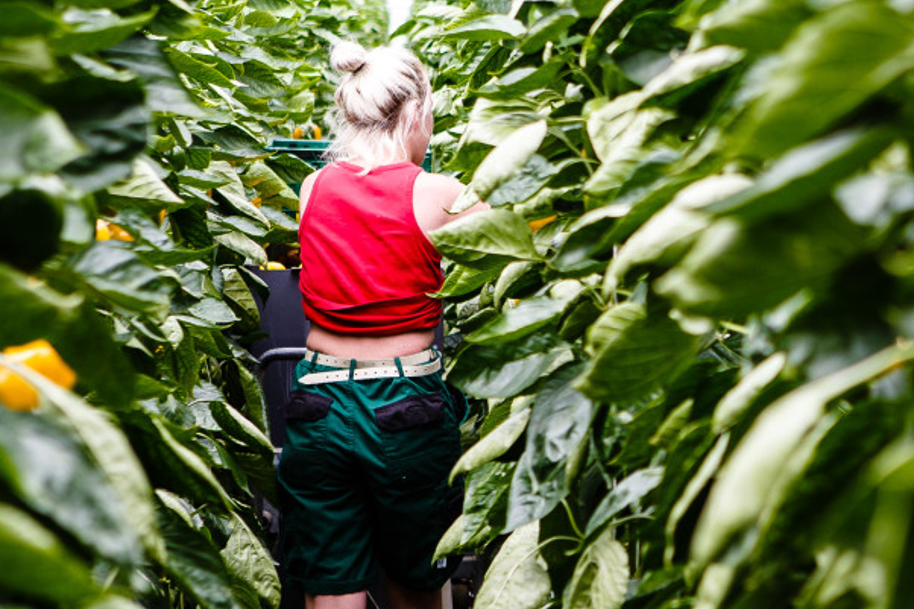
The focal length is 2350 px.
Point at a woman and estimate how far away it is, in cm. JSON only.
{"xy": [371, 432], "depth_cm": 444.0}
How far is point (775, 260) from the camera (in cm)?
177.1
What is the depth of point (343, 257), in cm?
437.8
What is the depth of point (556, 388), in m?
2.822
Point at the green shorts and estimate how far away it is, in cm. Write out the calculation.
Position in the image: (366, 480)
Opposite edges: (349, 593), (381, 380)
Size in pixels = sqrt((381 - 349)^2 + (593 - 380)^2) = 215 px
True size: about 41.4 cm
Distance = focal length * true size / size in pixels = 2350 * 41.4 / 215 = 452.5 cm
